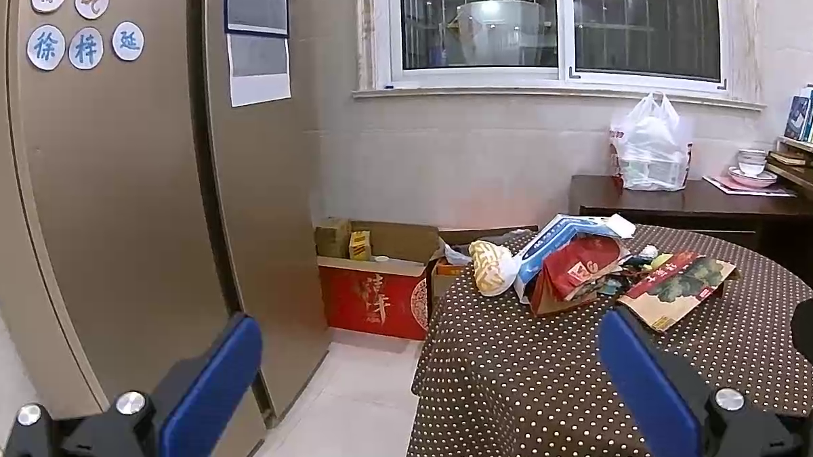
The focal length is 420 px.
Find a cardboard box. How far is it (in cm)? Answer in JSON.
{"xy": [377, 297], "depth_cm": 154.8}
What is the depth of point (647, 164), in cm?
118.5
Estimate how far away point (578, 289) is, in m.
0.463
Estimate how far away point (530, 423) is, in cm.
32.9
